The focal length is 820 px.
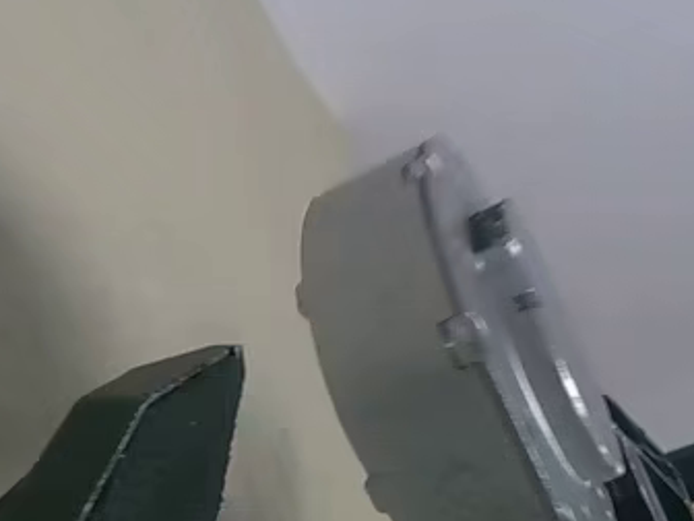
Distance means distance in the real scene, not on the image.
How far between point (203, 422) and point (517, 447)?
0.051 meters

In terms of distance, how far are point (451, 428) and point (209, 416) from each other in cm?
4.2

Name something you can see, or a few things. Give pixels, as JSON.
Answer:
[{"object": "lid", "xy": [523, 342]}]

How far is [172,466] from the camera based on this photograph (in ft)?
0.263

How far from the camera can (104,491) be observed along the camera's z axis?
0.067 meters

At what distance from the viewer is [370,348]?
123mm

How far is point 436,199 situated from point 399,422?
35 millimetres

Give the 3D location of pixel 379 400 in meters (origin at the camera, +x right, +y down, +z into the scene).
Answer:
(0.005, 0.021, 0.124)

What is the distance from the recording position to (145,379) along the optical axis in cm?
8.8

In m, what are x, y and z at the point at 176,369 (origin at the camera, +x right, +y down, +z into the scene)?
(-0.018, 0.012, 0.092)

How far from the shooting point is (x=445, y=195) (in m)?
0.132

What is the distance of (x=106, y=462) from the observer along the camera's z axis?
7.0cm

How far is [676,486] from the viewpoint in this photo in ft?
0.621

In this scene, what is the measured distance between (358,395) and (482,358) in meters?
0.021

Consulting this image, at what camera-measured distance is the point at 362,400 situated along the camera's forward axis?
125mm
